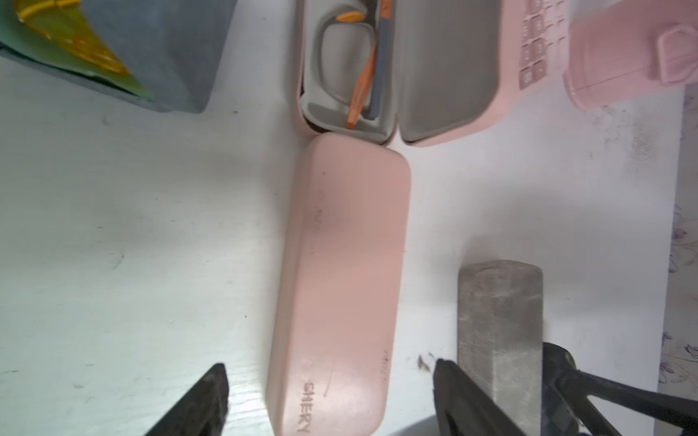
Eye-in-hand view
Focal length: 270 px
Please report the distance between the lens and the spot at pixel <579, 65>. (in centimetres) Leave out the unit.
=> 29.1
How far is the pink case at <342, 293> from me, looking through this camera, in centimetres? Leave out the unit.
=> 15.3
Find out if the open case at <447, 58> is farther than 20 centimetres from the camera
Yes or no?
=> No.
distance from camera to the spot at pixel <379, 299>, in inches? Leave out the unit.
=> 6.5
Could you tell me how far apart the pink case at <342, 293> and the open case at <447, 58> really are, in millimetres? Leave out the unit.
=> 137
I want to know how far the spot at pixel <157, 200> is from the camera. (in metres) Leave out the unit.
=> 0.133
